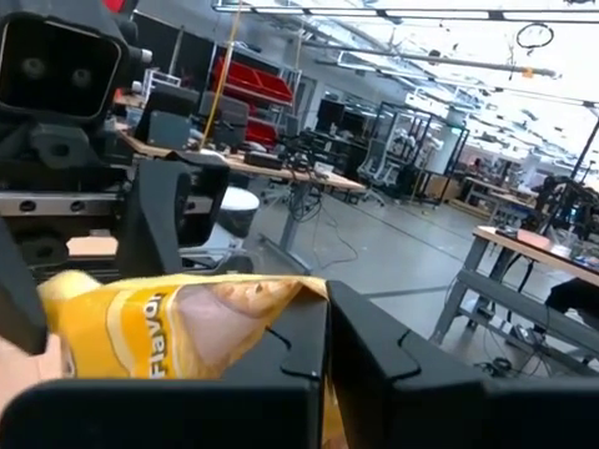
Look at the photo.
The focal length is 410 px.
distance from camera to the spot at 247,207 (metres) = 2.26
the spot at 247,207 → the spot at 594,43 length (metres) = 4.72
the spot at 387,49 vs the spot at 265,203 nearer camera = spot at 265,203
the spot at 431,104 depth (from camera) (metres) = 6.07
the spot at 594,43 depth from viewpoint (metres) = 4.61
distance from camera to the spot at 181,237 (metres) = 0.23
the spot at 265,203 → the spot at 181,237 length (metres) = 4.31
